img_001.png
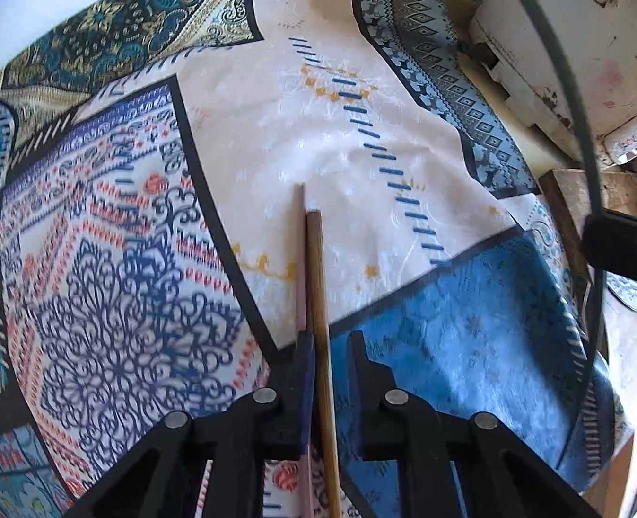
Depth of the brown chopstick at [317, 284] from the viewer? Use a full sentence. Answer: The camera is separated from the brown chopstick at [317, 284] by 13.8 centimeters.
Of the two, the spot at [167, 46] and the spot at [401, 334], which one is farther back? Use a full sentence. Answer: When the spot at [167, 46] and the spot at [401, 334] are compared by camera distance, the farther is the spot at [167, 46].
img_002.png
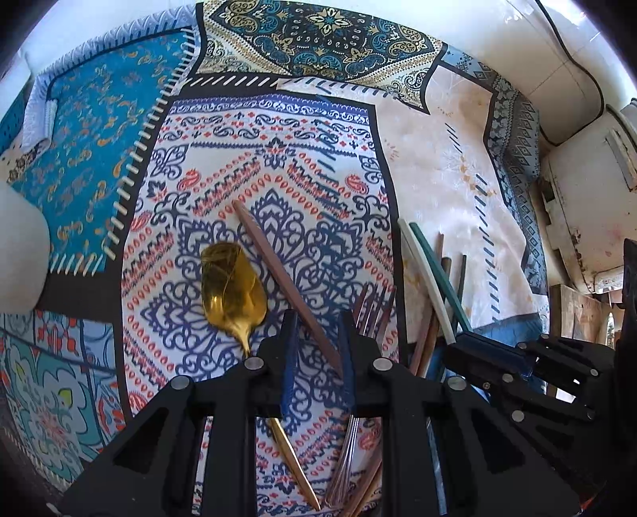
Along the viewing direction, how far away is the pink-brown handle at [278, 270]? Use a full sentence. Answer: The estimated depth of the pink-brown handle at [278, 270] from the camera is 13.1 centimeters.
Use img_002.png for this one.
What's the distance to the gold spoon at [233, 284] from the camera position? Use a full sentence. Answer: The picture puts the gold spoon at [233, 284] at a depth of 11.0 centimeters.
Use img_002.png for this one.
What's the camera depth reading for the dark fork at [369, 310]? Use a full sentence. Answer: The distance from the camera to the dark fork at [369, 310] is 14.1 centimeters.
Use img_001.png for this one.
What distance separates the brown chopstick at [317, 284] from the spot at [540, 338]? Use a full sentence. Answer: In the real scene, the brown chopstick at [317, 284] and the spot at [540, 338] are separated by 16.1 centimeters, point to point.
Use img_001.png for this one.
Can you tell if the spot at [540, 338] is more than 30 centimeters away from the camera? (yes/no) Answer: no
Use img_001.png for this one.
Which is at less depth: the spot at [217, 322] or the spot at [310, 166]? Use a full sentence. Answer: In the depth comparison of the spot at [217, 322] and the spot at [310, 166], the closer one is the spot at [217, 322].
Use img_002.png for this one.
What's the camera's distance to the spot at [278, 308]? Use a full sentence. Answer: The distance from the camera to the spot at [278, 308] is 12.9 centimeters.
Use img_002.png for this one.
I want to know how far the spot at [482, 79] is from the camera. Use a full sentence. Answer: The camera sees the spot at [482, 79] at a depth of 18.4 centimeters.
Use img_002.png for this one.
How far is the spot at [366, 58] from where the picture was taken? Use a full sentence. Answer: The spot at [366, 58] appears at a camera distance of 18.6 centimeters.
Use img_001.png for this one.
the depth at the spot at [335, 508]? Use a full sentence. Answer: The distance from the camera to the spot at [335, 508] is 10.8 centimeters.
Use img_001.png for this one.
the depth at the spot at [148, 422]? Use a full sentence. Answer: The spot at [148, 422] has a depth from the camera of 11.0 centimeters.
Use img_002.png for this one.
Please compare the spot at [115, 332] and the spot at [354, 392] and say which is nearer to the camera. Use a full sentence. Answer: Comparing the spot at [115, 332] with the spot at [354, 392], the nearer to the camera is the spot at [354, 392].
